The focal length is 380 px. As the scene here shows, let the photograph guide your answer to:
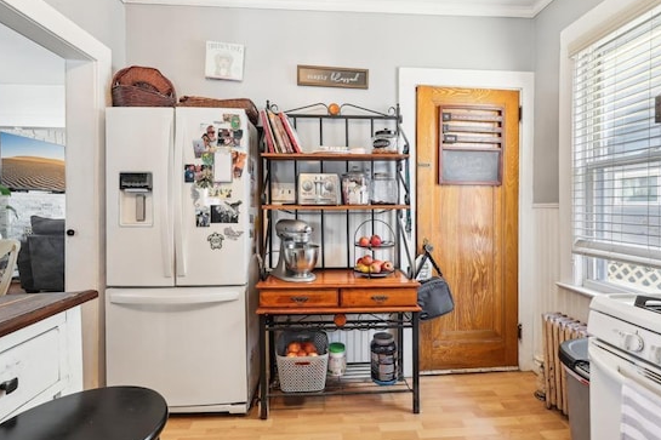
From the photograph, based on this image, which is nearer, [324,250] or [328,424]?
[328,424]

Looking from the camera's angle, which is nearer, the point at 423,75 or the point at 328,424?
the point at 328,424

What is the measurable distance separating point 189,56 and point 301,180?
1.14 m

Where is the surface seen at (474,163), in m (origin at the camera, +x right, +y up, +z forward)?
(1.01, 0.40, 2.60)

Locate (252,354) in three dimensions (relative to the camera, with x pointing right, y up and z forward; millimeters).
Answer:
(-472, -824, 2331)

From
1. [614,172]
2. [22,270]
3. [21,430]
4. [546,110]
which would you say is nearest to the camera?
[21,430]

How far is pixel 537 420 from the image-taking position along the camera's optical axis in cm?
204

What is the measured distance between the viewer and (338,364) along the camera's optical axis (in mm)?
2356

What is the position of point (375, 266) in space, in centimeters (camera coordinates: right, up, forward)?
(27, -27, 223)

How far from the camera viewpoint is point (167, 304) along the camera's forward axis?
6.98 ft

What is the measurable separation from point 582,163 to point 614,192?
0.27m

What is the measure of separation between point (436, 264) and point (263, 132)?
4.63 ft

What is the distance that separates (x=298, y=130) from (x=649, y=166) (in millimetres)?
1942

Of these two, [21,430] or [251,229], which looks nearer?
[21,430]

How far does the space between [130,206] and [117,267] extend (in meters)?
0.34

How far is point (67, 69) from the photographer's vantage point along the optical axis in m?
2.22

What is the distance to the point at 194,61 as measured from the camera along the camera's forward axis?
2.55 m

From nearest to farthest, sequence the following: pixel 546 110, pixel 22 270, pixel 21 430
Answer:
pixel 21 430
pixel 546 110
pixel 22 270

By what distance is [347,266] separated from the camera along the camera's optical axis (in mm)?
2598

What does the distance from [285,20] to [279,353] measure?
218 centimetres

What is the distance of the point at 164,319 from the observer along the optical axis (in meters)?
2.14

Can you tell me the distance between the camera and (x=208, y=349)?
7.03ft

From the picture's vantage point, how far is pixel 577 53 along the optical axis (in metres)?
2.15
